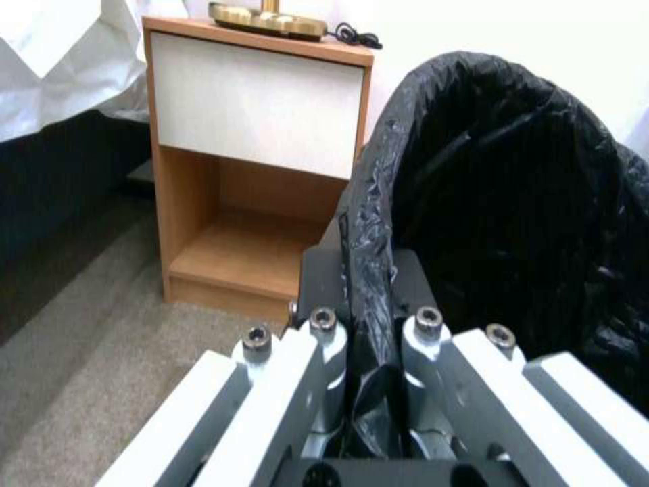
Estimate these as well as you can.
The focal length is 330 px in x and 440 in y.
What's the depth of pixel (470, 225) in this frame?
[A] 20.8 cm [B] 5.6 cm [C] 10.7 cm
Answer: A
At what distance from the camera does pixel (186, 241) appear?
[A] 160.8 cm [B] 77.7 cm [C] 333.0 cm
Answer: B
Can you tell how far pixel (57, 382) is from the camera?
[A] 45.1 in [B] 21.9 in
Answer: B
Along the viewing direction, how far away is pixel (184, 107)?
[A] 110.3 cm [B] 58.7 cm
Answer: B
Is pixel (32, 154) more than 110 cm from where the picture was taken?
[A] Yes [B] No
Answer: B
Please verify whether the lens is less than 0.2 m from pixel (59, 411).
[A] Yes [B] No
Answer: B
